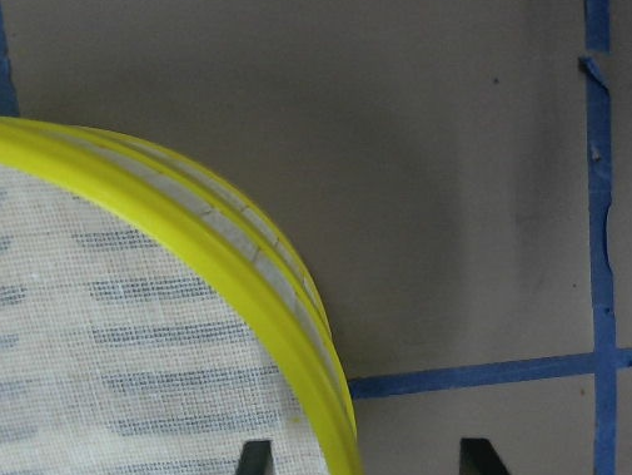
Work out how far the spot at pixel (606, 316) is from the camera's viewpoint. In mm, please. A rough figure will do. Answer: 256 mm
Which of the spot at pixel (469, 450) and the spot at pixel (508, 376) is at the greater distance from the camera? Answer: the spot at pixel (508, 376)
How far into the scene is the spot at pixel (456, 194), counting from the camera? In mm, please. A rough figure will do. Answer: 247 mm
